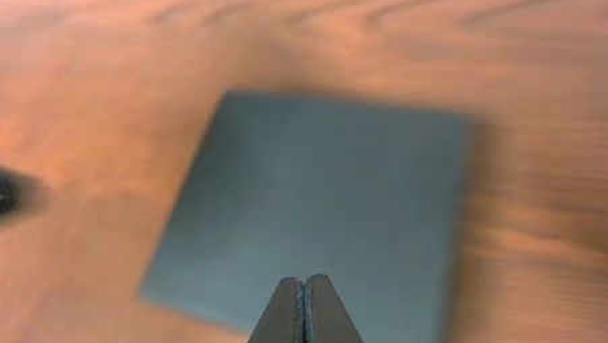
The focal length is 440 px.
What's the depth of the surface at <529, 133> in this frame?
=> 38.4 cm.
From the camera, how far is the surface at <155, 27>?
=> 57.2 cm.
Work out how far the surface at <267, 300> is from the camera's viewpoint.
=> 28.1 cm.
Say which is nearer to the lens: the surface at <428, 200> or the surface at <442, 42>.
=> The surface at <428, 200>.
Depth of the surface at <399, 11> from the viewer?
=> 48.2 cm.
